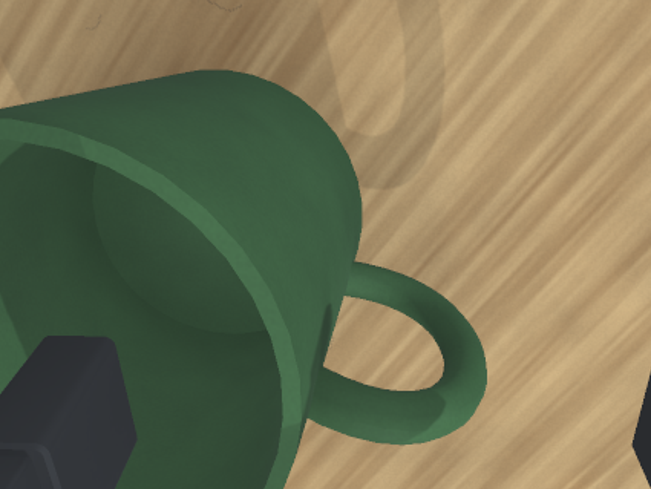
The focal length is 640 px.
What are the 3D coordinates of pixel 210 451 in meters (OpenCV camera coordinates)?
(-0.026, 0.048, 0.152)

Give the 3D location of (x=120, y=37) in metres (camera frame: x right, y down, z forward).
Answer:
(-0.059, -0.060, 0.193)

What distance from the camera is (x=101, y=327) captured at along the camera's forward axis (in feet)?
0.632

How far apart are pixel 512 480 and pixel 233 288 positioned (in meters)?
0.118

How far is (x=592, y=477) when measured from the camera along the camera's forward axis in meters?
0.218

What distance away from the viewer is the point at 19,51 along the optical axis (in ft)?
0.652

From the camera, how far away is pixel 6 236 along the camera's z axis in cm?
16.6

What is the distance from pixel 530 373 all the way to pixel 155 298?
0.412 feet

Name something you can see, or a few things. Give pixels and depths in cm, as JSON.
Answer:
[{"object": "mug", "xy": [153, 282], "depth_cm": 21.3}]

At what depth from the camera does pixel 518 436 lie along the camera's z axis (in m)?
0.217

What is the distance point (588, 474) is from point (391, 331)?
0.286ft

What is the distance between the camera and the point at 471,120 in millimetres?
185

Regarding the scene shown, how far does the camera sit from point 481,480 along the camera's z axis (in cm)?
22.5

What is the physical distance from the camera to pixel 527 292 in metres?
0.199

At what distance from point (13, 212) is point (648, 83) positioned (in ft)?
0.565
